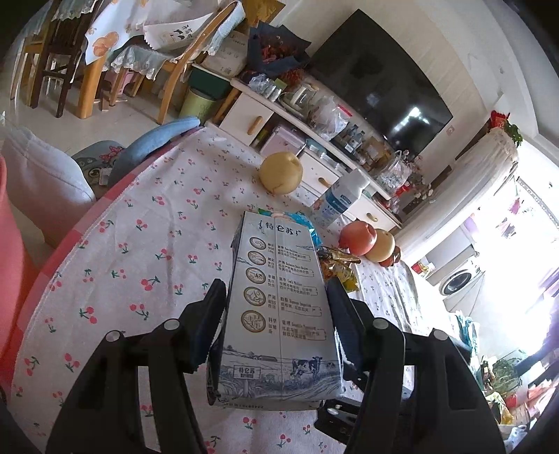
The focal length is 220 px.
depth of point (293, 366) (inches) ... 2.8
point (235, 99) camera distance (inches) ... 45.3
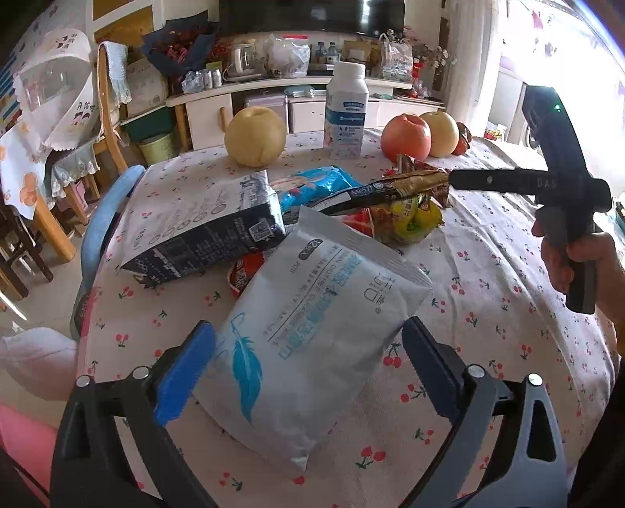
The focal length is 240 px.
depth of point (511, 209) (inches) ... 9.9
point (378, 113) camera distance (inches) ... 49.7
